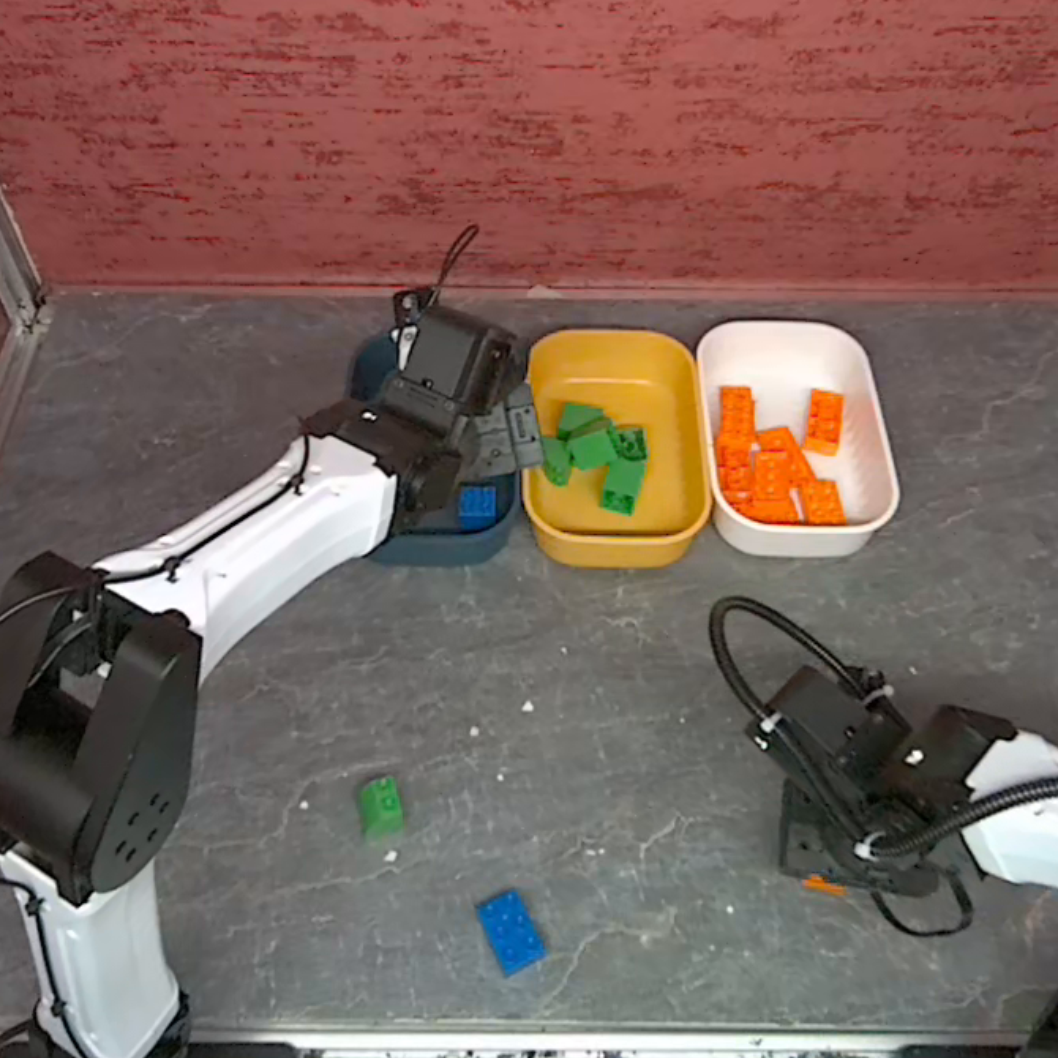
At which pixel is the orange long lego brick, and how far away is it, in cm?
(818, 502), 104.6 cm
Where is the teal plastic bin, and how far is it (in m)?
(442, 521), 1.020 m
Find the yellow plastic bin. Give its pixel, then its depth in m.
(646, 381), 1.139 m
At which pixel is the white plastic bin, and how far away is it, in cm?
(785, 363), 112.5 cm
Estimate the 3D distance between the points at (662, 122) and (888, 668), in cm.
53.7
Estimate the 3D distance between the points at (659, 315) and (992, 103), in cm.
38.2
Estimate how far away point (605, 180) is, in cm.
114.8
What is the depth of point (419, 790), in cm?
90.1
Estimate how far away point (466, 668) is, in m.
0.968
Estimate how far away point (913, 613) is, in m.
1.003
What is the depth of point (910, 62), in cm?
104.0
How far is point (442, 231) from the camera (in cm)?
120.4
